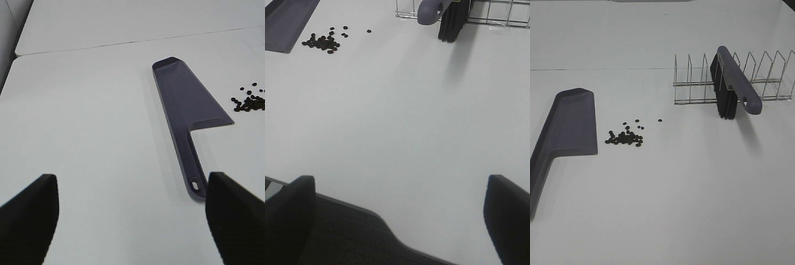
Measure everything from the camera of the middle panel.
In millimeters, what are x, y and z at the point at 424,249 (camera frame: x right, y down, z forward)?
(27, 119, 340)

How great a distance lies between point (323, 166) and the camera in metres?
0.413

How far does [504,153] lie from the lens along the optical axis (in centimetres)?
39.7

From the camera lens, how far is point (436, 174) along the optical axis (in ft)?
1.281

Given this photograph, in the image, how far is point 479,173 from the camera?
38.6 cm

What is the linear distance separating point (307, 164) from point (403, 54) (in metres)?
0.229

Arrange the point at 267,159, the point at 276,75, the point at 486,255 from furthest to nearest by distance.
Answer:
1. the point at 276,75
2. the point at 267,159
3. the point at 486,255

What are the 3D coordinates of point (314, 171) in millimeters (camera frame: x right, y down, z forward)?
(-102, 48, 409)

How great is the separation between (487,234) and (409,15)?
16.22 inches

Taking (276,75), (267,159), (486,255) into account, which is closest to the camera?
(486,255)

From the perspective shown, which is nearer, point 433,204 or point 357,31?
point 433,204

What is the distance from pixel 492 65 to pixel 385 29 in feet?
0.650

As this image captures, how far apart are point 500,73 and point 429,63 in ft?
0.341

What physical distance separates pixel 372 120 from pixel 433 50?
162mm

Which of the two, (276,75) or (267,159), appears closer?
(267,159)

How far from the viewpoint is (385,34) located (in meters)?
0.563

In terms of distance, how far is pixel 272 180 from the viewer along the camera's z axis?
41.9cm

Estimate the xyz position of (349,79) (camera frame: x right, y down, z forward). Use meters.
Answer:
(-0.072, -0.080, 0.500)

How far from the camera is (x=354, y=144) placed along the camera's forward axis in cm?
42.7

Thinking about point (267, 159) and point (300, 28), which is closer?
point (267, 159)

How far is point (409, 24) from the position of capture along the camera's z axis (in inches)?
22.80

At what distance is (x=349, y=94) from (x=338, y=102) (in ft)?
0.069

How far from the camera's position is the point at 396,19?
1.925 ft
